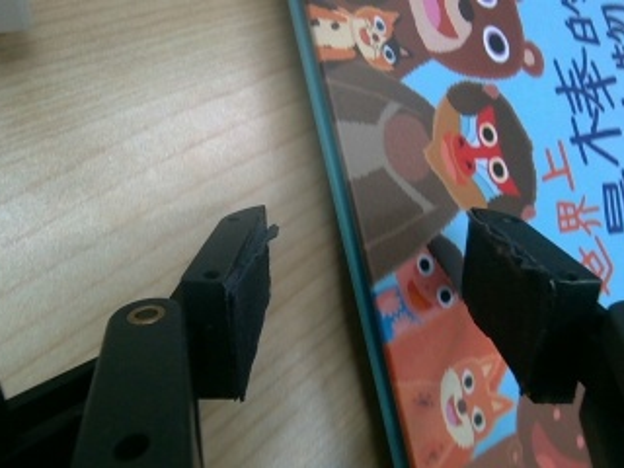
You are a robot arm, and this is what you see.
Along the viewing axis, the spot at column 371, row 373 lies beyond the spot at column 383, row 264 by 2.5 cm.
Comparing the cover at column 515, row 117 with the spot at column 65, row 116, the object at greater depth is the cover at column 515, row 117.
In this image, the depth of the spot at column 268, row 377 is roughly 10.7 cm.
